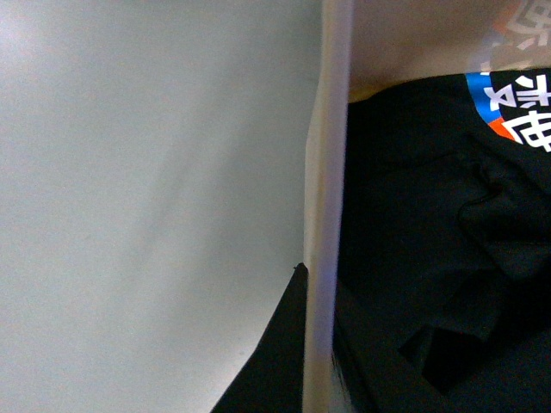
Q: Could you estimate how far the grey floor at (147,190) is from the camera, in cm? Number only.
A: 34.1
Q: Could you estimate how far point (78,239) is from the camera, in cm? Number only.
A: 34.1
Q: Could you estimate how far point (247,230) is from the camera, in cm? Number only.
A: 33.7
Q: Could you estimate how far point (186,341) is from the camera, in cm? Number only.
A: 33.6
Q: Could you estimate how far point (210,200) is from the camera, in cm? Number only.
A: 33.9
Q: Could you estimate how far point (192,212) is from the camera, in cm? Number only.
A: 33.9
